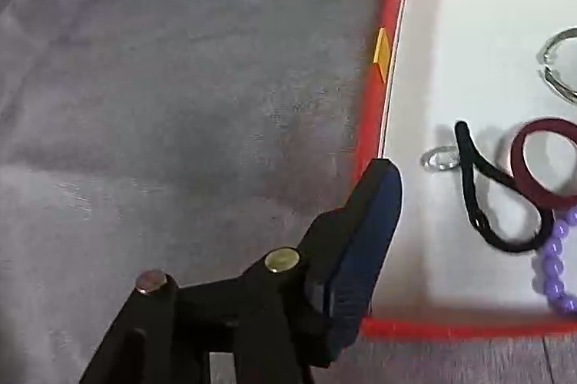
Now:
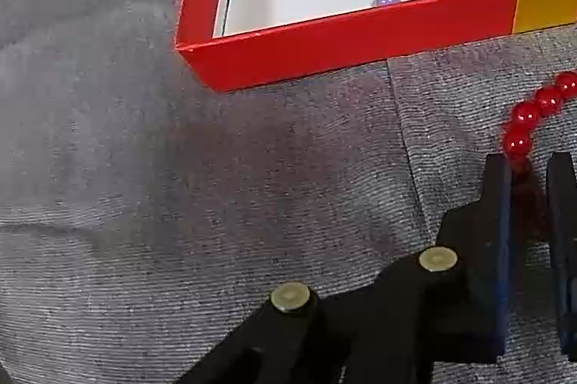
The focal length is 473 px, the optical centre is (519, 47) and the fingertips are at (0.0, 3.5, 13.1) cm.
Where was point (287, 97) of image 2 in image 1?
[445, 354]
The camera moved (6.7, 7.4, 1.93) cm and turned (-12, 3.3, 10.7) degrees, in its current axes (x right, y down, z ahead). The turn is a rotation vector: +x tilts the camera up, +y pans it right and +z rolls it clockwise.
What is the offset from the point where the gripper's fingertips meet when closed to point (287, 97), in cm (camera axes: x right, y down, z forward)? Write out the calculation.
In image 1: (445, 354)
Lens distortion: too large to triangulate
Depth ≈ 15.5 cm
Right of the camera ≈ -8.4 cm
Down from the camera ≈ 1.8 cm
From the fingertips = (right, down, depth) − fingertips = (-8.4, 1.8, 15.5) − (0.0, 3.5, 13.1) = (-8.4, -1.7, 2.4) cm
Between the fingers? no
